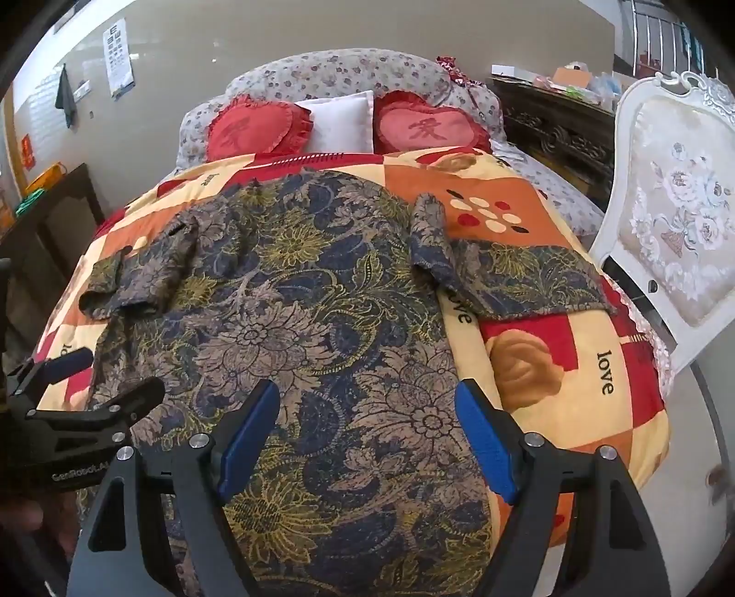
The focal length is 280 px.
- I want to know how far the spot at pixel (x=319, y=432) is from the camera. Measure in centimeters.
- ~20.9 centimeters.
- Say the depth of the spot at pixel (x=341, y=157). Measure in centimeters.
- ~52.1 centimeters.
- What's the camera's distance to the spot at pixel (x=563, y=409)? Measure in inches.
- ~9.4 inches.
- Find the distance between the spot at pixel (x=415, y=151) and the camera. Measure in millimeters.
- ~643 millimeters.
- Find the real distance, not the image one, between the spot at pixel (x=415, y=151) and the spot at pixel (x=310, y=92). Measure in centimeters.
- ~53.3 centimeters.
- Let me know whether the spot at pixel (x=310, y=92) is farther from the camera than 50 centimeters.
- Yes.
